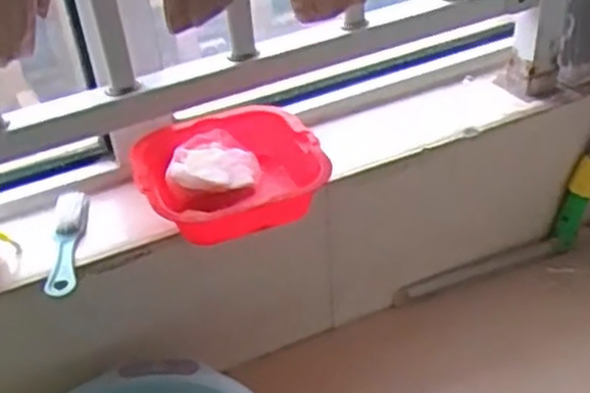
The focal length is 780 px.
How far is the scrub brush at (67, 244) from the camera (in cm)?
79.0
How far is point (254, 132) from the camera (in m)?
0.815
